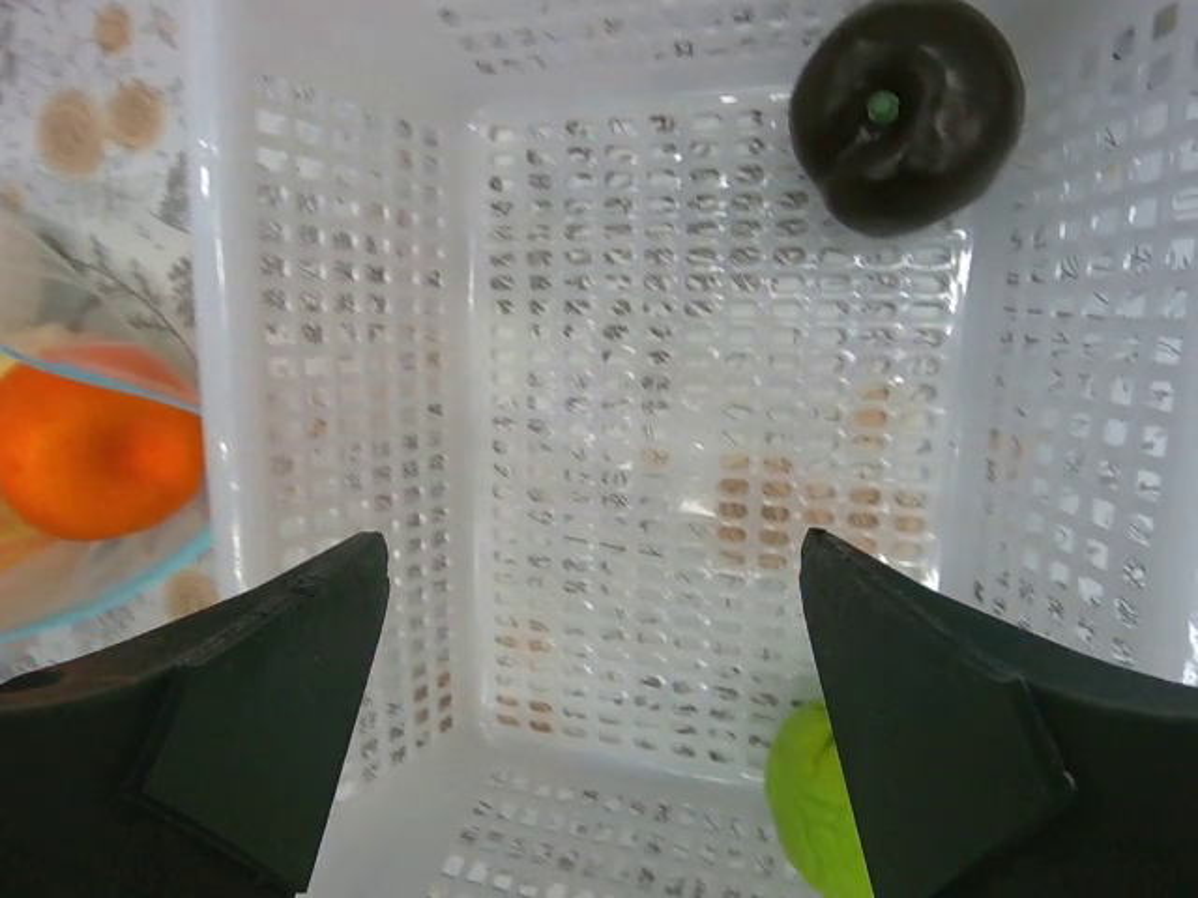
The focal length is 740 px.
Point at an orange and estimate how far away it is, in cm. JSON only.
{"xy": [102, 463], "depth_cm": 25.4}
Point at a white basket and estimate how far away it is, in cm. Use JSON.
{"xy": [543, 322], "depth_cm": 29.1}
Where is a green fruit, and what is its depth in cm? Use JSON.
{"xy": [805, 777], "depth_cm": 23.2}
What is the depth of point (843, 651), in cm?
12.4
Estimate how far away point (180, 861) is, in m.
0.078
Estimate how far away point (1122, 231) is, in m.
0.178
